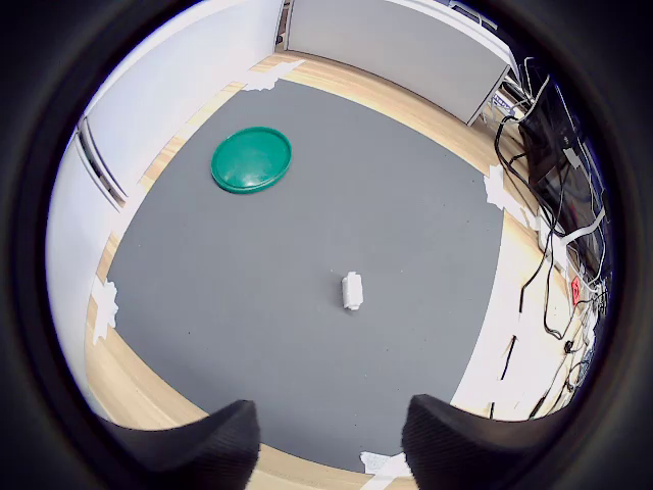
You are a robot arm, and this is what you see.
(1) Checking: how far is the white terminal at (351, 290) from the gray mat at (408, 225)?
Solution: 95 millimetres.
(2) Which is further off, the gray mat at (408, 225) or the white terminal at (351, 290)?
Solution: The gray mat.
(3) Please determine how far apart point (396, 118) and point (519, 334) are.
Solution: 318 millimetres.
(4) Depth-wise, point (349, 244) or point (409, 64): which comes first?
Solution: Point (349, 244).
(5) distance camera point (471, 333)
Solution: 248 millimetres.
